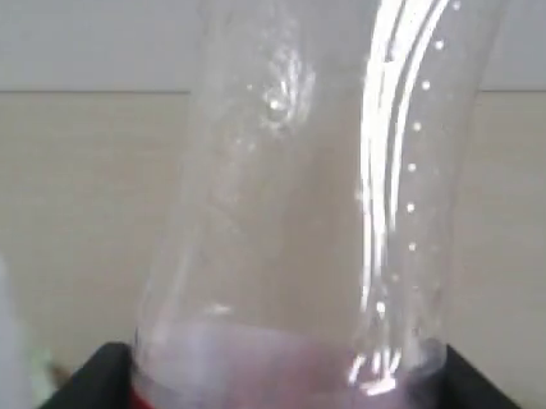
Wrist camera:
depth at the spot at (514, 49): 44.8 centimetres
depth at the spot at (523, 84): 48.3 centimetres
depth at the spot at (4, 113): 67.7 centimetres
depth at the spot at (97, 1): 50.9 centimetres
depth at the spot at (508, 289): 42.9 centimetres
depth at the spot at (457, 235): 45.6 centimetres
